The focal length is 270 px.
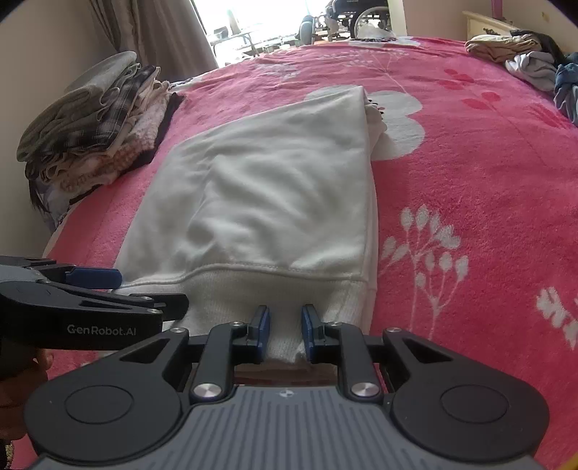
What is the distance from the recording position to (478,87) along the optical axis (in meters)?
0.326

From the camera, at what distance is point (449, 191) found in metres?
0.205

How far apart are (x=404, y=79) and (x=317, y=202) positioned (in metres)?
0.365

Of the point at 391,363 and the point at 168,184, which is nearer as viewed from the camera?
the point at 391,363

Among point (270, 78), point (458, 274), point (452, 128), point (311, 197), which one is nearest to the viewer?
point (458, 274)

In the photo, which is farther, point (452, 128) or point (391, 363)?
point (452, 128)

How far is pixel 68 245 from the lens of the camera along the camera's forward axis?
326 mm

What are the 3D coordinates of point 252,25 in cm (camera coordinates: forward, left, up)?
(153.1, 27.2, 170.6)

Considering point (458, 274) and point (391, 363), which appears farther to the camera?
point (458, 274)

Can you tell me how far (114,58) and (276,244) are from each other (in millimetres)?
545

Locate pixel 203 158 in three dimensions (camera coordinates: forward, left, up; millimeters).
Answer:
(284, 96, 101)

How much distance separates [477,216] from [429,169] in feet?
0.230

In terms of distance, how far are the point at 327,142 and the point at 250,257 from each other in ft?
0.447

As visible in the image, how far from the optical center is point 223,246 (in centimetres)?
18.0

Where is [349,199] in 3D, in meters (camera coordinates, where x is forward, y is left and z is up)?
(0.195, -0.045, 0.037)

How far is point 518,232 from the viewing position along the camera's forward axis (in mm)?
162

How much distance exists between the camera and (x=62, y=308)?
0.280ft

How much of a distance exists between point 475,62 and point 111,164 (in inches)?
31.29

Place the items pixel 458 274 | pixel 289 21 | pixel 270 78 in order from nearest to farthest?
pixel 458 274 → pixel 270 78 → pixel 289 21

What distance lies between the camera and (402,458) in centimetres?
3.6

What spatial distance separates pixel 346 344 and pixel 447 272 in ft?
0.409

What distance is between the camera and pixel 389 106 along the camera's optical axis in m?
0.318

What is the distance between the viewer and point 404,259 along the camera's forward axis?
179mm
